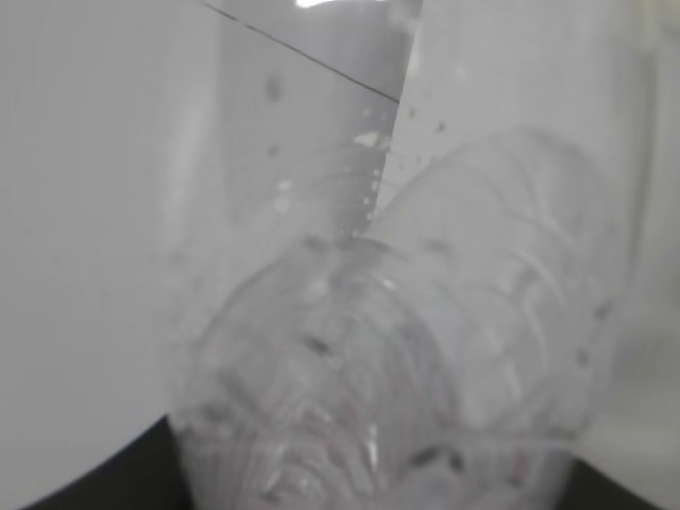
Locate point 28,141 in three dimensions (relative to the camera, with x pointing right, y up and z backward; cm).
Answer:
(-18.4, 5.7, -30.7)

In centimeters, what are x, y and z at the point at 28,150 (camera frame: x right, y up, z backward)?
(-18.3, 5.2, -30.6)

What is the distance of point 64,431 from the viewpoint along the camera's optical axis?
0.295 metres

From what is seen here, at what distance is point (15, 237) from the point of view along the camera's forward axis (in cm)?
29.7

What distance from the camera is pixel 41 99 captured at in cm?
31.4

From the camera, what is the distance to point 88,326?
0.308 meters

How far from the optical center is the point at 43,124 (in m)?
0.312

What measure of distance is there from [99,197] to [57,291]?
6.1cm

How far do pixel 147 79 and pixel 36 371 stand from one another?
19.1 centimetres

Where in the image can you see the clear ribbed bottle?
[424, 361]

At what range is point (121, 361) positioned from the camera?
31.4 cm

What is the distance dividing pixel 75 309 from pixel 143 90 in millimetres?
145

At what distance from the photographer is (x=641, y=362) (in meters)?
0.165

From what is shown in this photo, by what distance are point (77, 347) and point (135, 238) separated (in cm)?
7.1

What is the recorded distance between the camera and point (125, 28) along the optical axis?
34.3 cm
